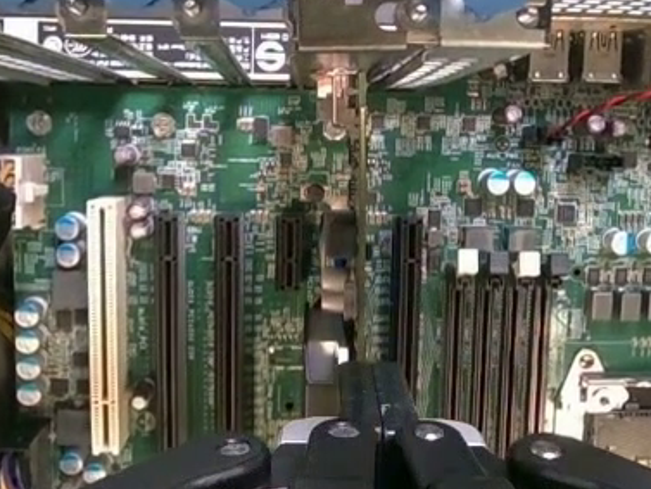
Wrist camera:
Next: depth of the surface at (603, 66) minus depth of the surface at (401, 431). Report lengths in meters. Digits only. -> 0.098
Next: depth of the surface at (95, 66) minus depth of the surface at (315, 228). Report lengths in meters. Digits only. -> -0.057
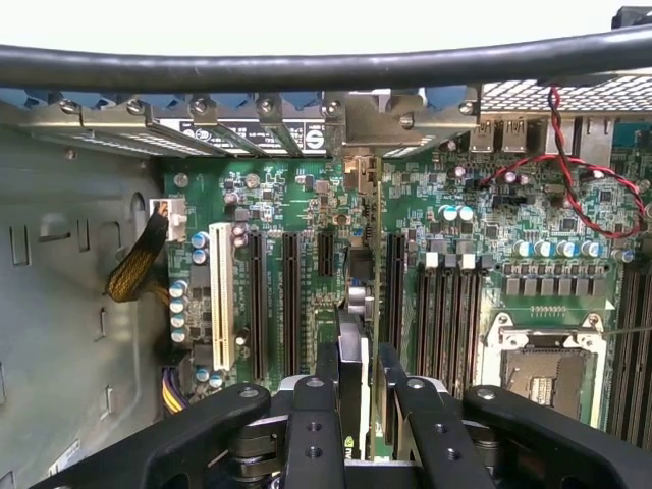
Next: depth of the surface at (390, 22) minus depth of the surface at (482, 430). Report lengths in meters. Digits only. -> -0.020
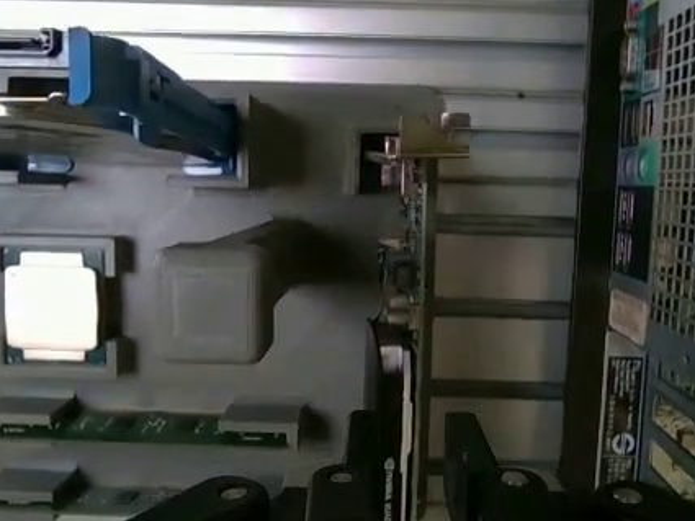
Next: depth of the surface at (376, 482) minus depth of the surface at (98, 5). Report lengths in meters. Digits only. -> -0.186
